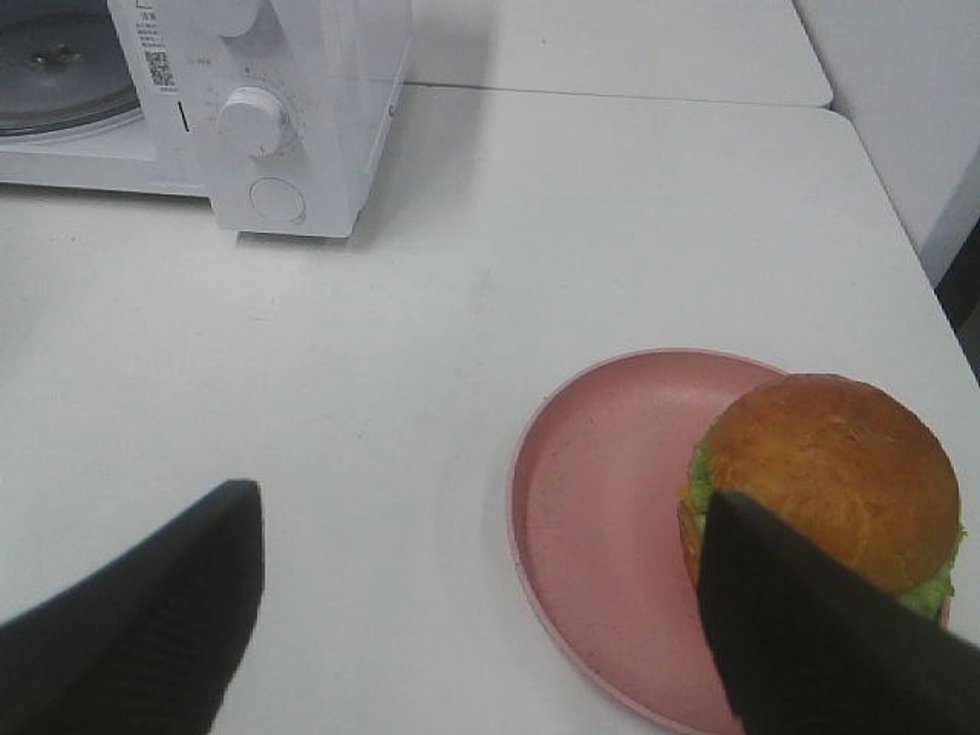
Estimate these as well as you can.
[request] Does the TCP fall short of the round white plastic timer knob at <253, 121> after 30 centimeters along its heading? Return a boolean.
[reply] True
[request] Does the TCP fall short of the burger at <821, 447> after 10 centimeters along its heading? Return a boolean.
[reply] True
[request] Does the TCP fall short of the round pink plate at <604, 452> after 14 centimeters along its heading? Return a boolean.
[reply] True
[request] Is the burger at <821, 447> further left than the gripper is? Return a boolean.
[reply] False
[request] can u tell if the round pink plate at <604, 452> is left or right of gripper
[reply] right
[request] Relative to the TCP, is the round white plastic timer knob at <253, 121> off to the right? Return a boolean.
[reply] False
